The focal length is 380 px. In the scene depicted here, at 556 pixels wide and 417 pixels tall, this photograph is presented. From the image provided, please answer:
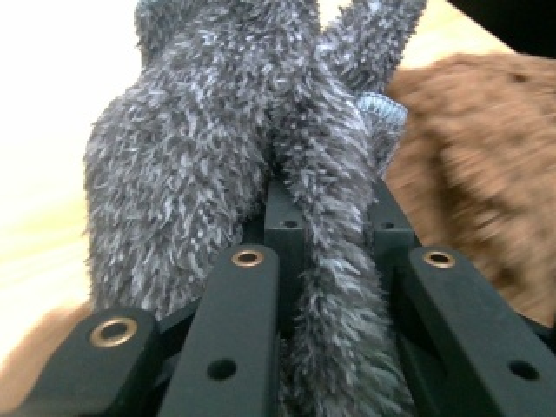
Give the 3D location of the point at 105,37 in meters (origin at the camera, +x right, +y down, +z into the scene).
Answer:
(-0.132, -0.131, 0.295)

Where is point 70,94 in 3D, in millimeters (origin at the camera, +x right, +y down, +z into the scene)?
(-138, -76, 258)

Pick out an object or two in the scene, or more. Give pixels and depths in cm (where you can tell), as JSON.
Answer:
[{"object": "brown fur", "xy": [530, 164]}, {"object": "grey fabric", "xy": [218, 164], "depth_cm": 9.8}]

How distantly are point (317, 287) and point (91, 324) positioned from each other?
43 mm

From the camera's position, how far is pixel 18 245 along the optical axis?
0.646ft

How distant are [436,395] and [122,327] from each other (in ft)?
0.17

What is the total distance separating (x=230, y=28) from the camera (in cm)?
11.0

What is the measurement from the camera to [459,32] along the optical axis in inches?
16.58

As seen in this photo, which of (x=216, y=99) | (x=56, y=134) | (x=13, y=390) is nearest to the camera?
(x=216, y=99)

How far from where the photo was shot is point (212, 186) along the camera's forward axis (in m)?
0.10

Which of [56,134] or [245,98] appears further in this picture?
[56,134]

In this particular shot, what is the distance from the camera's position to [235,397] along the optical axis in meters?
0.05

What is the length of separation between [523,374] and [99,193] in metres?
0.10

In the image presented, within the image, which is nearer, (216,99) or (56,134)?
(216,99)

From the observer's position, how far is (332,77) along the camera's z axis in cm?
10.2

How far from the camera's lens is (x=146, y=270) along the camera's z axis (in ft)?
0.31

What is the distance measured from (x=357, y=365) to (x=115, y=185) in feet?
0.24

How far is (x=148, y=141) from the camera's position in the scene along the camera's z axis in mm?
101
